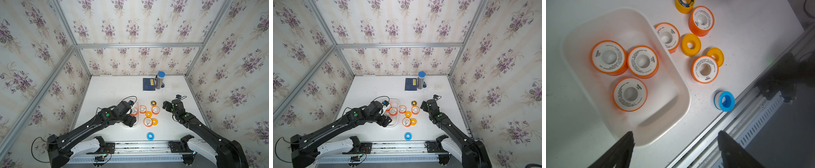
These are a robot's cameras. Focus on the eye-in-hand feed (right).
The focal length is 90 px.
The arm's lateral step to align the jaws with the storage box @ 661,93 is 4.8cm to the left.
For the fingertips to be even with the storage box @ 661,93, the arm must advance 14.8cm.
